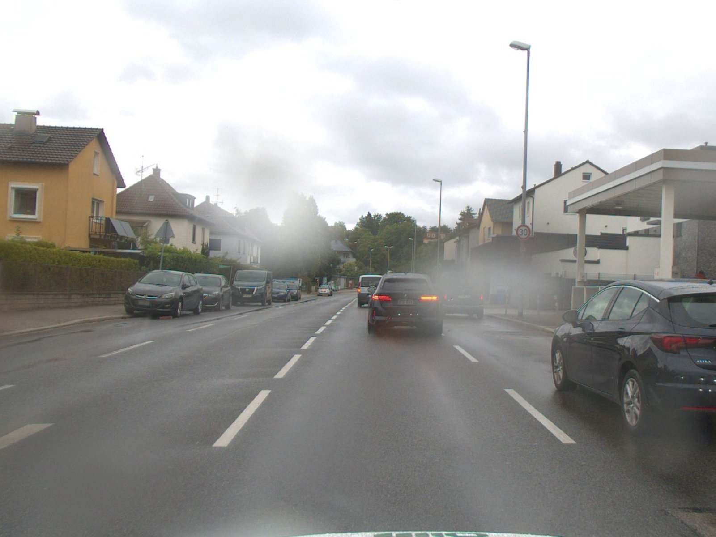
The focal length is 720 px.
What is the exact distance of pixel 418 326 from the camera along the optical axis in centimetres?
1717

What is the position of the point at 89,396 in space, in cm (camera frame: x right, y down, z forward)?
(-319, 145, 877)

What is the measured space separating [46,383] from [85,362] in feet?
7.26

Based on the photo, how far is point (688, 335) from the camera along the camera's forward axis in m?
6.06

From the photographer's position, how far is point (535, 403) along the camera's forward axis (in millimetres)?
8237

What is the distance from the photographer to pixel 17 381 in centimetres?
982

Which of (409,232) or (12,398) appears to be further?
(409,232)

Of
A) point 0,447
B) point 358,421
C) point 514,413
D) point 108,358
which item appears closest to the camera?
point 0,447

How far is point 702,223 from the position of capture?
36.9 meters

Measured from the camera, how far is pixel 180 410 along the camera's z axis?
781cm

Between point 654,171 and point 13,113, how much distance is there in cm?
3631

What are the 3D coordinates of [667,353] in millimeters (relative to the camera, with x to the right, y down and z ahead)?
(2623, 683, 6002)

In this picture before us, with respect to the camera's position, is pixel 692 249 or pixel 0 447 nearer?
pixel 0 447

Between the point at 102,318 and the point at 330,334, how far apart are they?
7.84 metres

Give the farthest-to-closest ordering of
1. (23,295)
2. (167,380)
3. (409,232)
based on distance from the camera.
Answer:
(23,295)
(409,232)
(167,380)

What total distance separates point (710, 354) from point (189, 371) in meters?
7.49

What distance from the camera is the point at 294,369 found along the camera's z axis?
428 inches

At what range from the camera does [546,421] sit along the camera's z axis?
7182mm

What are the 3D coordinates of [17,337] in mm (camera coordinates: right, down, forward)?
(-7090, 1375, 15426)

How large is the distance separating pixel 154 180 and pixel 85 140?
23284 mm

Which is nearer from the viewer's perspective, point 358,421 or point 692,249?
point 358,421

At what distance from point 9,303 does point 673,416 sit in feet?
62.2

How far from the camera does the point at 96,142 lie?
44.3 meters
